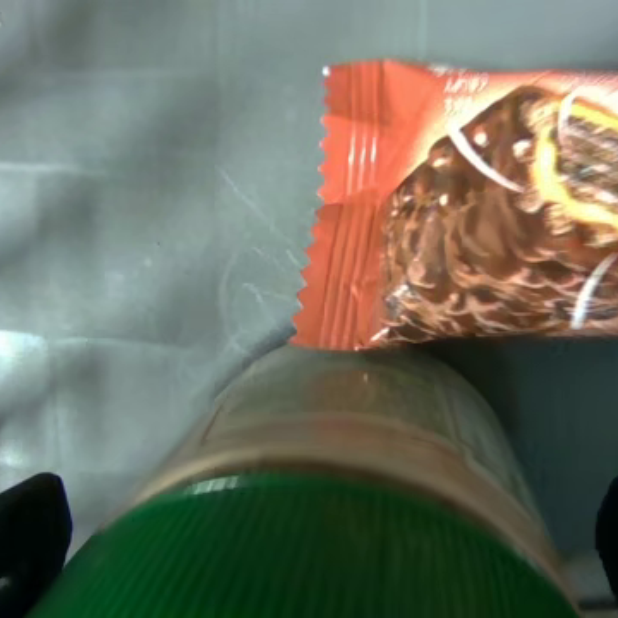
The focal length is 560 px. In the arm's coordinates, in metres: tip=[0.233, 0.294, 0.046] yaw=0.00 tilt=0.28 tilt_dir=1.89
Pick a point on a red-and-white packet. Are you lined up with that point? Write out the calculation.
Red-and-white packet: pixel (558, 203)
Spot straight below the gripper: (335, 439)
Error right in the image ≈ 0.037 m
Error up in the image ≈ 0.051 m
Image right, in the arm's axes = (cos(yaw), sin(yaw)) = (cos(0.00), sin(0.00)) = (1.000, 0.000)
Image up, in the arm's axes = (-sin(yaw), cos(yaw)) = (0.000, 1.000)
Move = error right · image right + error up · image up = 0.037 · (1.000, 0.000) + 0.051 · (0.000, 1.000) = (0.037, 0.051) m
Target = tip + move = (0.233, 0.294) + (0.037, 0.051) = (0.270, 0.345) m
Length of the move = √(0.037² + 0.051²) = 0.063 m
Lined up (within 0.02 m)? 0.063 ≥ 0.02, so no
